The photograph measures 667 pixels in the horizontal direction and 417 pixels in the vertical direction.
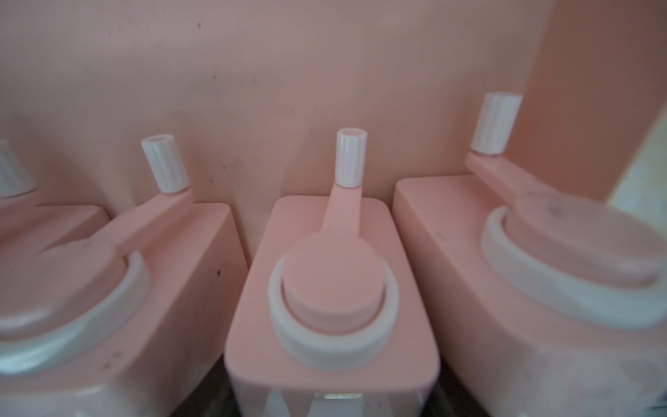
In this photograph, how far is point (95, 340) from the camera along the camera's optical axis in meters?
0.058

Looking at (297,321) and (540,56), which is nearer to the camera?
(297,321)

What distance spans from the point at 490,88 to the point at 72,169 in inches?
7.37

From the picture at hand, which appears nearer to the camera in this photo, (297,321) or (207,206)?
(297,321)

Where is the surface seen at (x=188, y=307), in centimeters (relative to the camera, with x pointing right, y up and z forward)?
(-4.6, -3.4, 7.8)

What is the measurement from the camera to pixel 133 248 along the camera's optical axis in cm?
7.7

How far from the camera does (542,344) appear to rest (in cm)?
4.5

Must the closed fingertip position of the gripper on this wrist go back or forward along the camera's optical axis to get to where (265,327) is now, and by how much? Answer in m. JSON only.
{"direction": "back", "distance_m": 0.038}

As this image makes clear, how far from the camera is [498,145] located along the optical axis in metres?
0.085

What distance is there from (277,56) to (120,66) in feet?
0.197

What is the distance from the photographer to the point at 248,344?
0.054 m

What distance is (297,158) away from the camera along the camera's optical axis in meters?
0.107

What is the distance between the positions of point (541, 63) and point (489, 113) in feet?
0.106

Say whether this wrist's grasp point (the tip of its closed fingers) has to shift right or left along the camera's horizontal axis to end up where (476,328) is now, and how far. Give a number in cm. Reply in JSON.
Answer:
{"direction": "right", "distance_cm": 3.5}

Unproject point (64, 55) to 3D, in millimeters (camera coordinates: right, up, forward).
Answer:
(-98, 50, 87)

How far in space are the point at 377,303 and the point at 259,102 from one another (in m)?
0.082

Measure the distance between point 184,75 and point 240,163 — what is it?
37 millimetres

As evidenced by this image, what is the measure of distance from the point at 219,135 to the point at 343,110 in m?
0.054

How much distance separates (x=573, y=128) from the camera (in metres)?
0.081

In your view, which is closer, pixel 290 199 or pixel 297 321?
pixel 297 321

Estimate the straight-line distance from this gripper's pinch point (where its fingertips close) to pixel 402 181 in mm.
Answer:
69

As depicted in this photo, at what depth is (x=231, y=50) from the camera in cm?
8.7

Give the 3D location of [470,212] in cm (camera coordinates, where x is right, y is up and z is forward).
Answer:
(5.1, -0.4, 8.2)

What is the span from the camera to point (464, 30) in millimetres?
85

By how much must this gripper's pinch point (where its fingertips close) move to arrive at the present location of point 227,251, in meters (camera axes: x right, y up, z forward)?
(-0.046, 0.029, 0.012)
